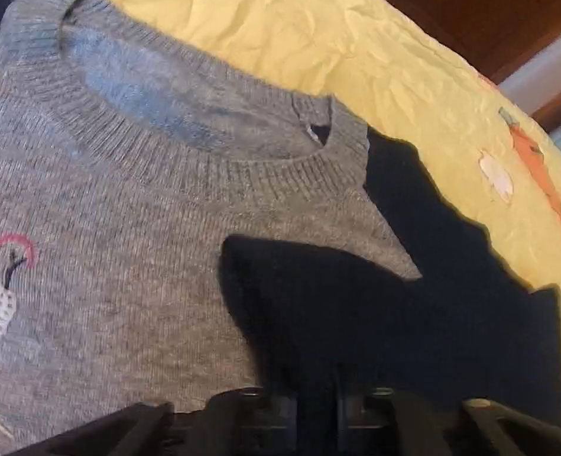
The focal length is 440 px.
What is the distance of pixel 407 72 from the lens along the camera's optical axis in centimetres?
36.3

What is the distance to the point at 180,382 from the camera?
0.432 feet

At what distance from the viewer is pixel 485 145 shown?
393 millimetres

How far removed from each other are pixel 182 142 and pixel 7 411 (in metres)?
0.12

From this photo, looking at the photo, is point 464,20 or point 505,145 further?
point 464,20

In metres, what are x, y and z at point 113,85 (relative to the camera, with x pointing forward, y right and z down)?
(0.174, -0.072, -0.062)

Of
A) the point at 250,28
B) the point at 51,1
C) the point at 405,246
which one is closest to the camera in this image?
the point at 51,1

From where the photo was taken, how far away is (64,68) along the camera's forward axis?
0.16m

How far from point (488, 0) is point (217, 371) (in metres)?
2.33

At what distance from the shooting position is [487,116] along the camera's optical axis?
0.45m

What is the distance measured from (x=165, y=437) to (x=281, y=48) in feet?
0.79

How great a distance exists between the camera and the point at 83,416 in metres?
0.11

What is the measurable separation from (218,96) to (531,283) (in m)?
0.28

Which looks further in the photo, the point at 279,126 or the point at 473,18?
the point at 473,18

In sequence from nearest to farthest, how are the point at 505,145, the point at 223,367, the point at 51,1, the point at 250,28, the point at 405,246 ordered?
the point at 223,367 → the point at 51,1 → the point at 405,246 → the point at 250,28 → the point at 505,145

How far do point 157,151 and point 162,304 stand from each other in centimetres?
6.4

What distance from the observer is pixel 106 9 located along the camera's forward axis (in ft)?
0.64

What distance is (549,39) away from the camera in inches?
75.81

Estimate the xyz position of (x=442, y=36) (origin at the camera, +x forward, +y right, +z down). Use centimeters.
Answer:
(204.5, 81.9, -101.3)

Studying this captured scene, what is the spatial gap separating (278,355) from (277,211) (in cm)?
7.0

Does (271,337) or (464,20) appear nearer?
(271,337)

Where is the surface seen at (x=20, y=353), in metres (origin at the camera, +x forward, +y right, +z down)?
(0.107, -0.075, 0.034)

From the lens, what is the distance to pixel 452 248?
0.812 feet
